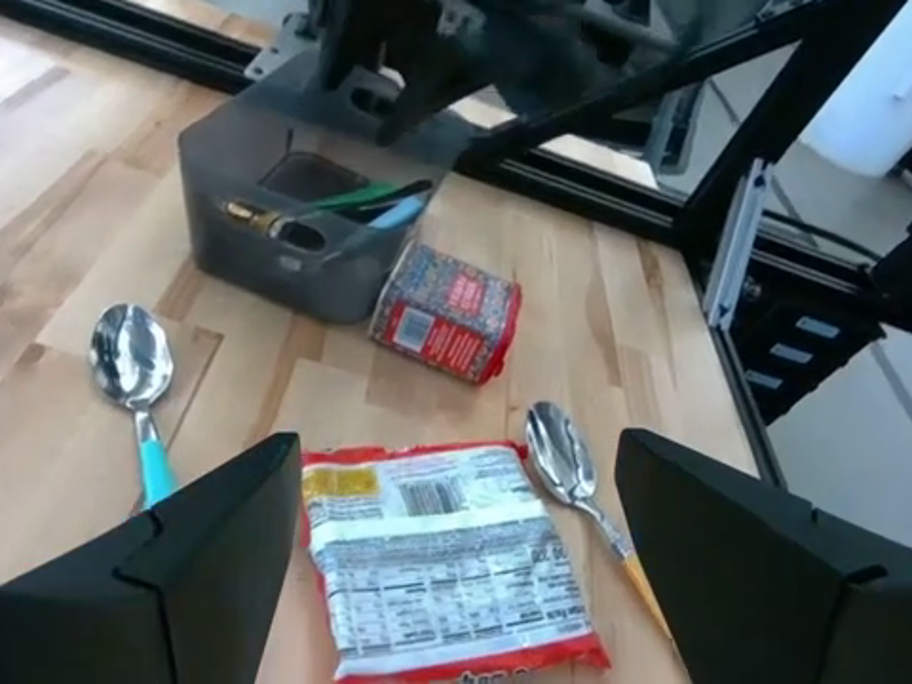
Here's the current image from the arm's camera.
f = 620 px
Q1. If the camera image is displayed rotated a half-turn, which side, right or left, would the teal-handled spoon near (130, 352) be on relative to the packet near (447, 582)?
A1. right

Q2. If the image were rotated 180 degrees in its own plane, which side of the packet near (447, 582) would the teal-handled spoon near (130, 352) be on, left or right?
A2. right

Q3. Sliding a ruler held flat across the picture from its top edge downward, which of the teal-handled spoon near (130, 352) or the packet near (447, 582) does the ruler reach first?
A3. the teal-handled spoon

